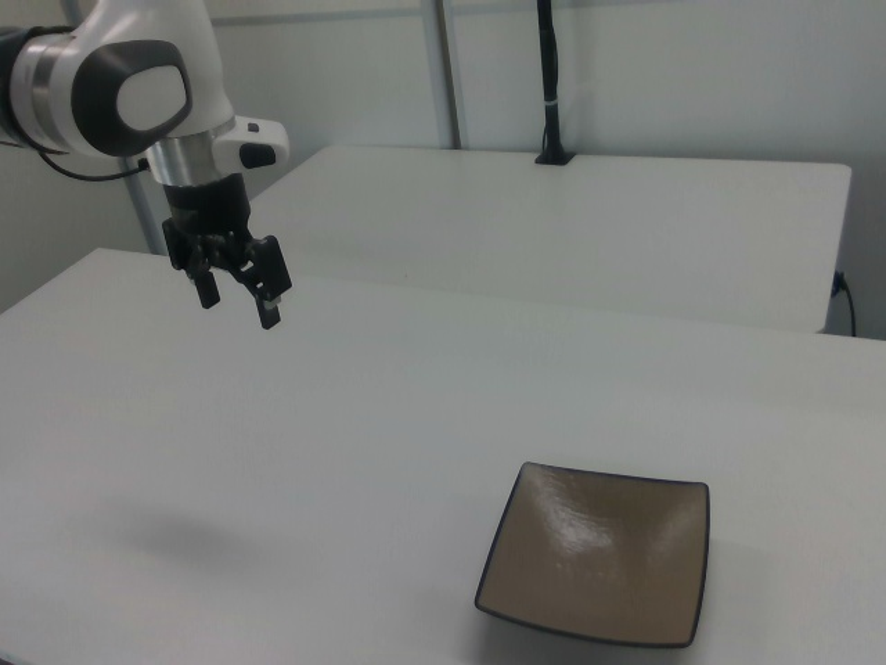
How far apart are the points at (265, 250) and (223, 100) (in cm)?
14.4
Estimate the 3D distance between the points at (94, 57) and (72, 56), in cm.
1.8
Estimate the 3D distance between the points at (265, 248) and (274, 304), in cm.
7.1
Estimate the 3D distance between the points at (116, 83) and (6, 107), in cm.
10.7
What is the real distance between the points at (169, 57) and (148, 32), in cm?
2.5
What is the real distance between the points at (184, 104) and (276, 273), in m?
0.198
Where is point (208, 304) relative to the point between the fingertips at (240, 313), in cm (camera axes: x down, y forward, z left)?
-1.1, 1.6, 3.9
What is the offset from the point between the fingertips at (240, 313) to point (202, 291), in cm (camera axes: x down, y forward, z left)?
-2.4, 0.5, 4.2
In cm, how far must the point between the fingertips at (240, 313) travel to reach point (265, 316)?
5.3
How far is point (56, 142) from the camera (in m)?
0.687
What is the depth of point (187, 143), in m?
0.756
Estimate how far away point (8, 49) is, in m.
0.684
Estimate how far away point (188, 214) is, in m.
0.803
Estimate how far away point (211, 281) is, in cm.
92.1
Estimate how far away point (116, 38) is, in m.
0.667
